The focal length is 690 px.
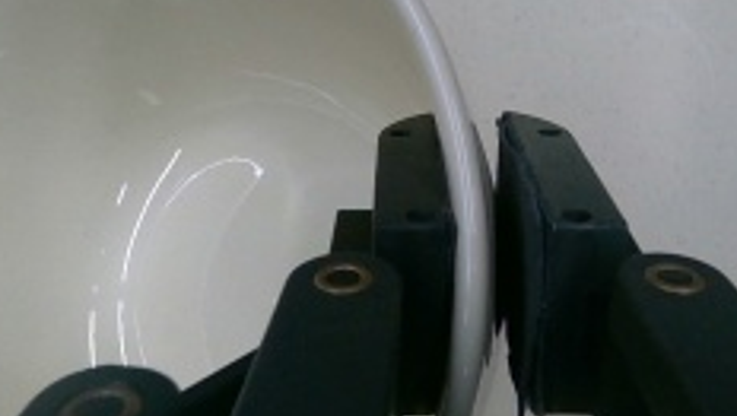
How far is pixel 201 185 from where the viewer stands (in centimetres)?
14.0

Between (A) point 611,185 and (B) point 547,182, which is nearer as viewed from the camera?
(B) point 547,182

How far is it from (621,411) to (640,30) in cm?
11.8

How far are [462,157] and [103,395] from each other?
48 mm

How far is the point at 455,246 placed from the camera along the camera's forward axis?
81mm

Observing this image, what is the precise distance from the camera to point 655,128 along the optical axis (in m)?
0.159

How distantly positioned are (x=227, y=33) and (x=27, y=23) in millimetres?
32

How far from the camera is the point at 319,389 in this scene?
6.2 cm

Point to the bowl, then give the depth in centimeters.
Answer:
(65, 220), 13.7 centimeters

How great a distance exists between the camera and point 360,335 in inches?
2.64

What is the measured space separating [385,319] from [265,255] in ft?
0.233

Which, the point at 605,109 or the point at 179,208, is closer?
the point at 179,208

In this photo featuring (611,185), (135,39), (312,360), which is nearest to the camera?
(312,360)

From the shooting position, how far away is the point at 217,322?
0.137 meters

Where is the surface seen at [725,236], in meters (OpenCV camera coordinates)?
(0.083, 0.007, 0.154)

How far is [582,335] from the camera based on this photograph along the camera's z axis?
77mm

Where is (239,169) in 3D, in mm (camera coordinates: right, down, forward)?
(-25, -8, 138)

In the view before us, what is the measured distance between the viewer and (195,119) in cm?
13.8

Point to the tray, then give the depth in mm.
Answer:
(668,17), 164 mm
